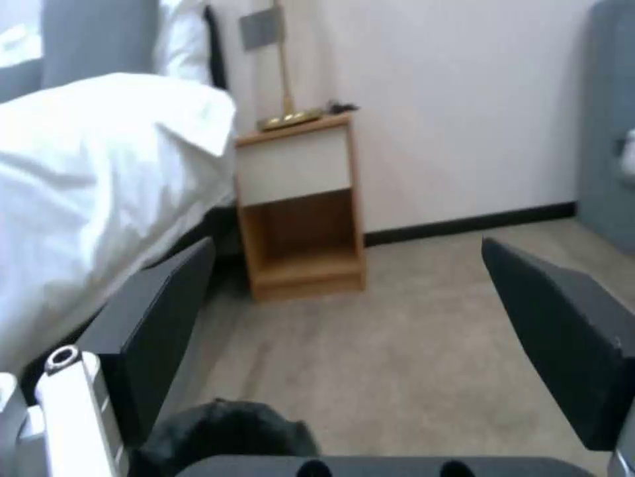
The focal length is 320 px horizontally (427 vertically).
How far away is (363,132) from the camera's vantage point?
1.283 meters

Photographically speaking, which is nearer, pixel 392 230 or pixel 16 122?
pixel 16 122

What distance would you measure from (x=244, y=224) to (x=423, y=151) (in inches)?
28.44

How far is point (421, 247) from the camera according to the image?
4.241 feet

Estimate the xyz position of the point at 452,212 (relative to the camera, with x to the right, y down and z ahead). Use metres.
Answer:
(0.542, -0.086, 1.313)

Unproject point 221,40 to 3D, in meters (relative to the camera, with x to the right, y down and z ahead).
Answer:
(-0.381, -0.588, 1.256)

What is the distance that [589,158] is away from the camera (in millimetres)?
1110

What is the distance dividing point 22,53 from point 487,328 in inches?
64.40

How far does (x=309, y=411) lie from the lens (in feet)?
2.339

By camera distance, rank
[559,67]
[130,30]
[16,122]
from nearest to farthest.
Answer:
[16,122] → [130,30] → [559,67]

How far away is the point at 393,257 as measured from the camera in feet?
4.130

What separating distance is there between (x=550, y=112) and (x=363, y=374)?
1.031m

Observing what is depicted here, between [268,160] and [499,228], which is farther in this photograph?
[499,228]

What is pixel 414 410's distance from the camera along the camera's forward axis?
2.189 ft

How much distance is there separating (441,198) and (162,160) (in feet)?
3.374

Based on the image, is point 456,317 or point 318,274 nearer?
point 456,317

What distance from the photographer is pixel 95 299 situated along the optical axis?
503 mm

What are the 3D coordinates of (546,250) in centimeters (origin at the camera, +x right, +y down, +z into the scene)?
(77.3, 2.4, 108.9)

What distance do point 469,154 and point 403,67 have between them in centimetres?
36.0

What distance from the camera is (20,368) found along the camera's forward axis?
404 mm

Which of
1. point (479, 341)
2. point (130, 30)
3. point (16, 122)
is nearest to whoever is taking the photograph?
point (16, 122)

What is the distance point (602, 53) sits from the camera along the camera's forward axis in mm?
1011

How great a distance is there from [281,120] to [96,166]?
576 mm
